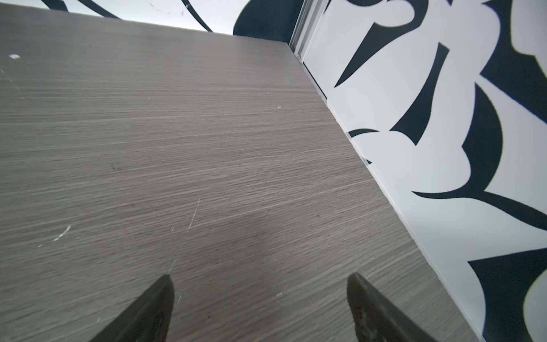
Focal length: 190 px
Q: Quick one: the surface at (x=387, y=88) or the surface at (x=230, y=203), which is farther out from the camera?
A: The surface at (x=387, y=88).
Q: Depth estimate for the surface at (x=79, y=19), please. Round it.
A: About 0.28 m.
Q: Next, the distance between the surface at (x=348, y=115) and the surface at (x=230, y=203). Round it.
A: About 0.29 m.
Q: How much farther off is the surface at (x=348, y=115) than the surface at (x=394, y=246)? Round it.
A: About 0.15 m.
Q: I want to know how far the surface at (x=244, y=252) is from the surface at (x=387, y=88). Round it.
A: About 0.30 m.
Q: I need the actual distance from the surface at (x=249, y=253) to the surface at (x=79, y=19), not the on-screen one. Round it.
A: About 0.39 m.
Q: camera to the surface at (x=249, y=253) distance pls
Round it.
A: About 0.16 m.
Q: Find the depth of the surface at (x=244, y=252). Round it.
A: About 0.16 m.
